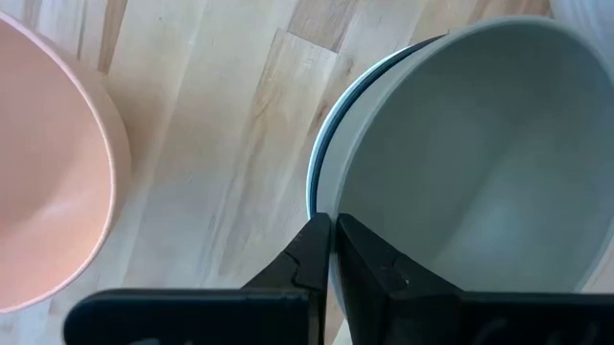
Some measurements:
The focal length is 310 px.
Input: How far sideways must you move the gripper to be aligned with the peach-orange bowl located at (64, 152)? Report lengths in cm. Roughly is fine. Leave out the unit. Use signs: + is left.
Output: 17
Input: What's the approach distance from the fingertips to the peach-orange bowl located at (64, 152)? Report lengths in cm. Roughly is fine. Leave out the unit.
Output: 10
